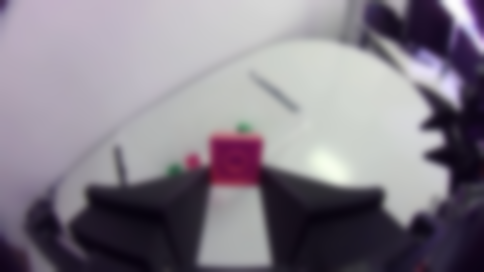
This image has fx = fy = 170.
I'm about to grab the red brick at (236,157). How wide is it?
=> Around 3.0 centimeters across.
